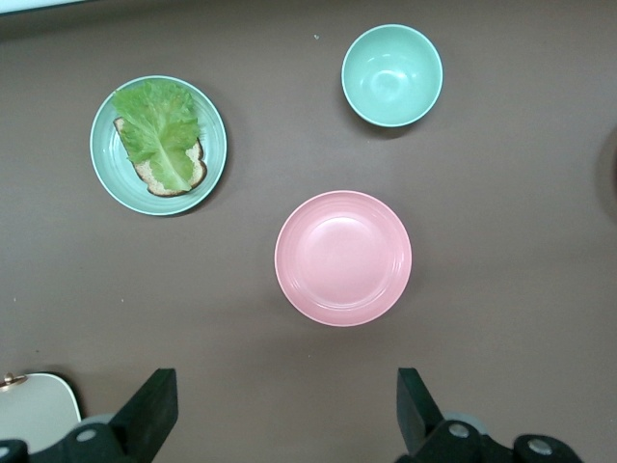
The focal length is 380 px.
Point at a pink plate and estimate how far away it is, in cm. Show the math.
Location: (343, 248)
Endpoints: (275, 258), (411, 258)
Span in the image = 411 - 275 = 136 px
True span ≈ 19.7 cm
Depth = focal length · true span / span in the image = 380 · 19.7 / 136 = 55.0 cm
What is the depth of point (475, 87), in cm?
54.6
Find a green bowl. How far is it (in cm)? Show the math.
Location: (392, 71)
Endpoints: (391, 24), (391, 126)
Span in the image = 126 - 24 = 102 px
True span ≈ 13.3 cm
Depth = focal length · true span / span in the image = 380 · 13.3 / 102 = 49.5 cm
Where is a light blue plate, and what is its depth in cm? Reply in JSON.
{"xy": [114, 169], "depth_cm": 54.8}
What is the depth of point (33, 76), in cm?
55.8
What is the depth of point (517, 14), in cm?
53.8
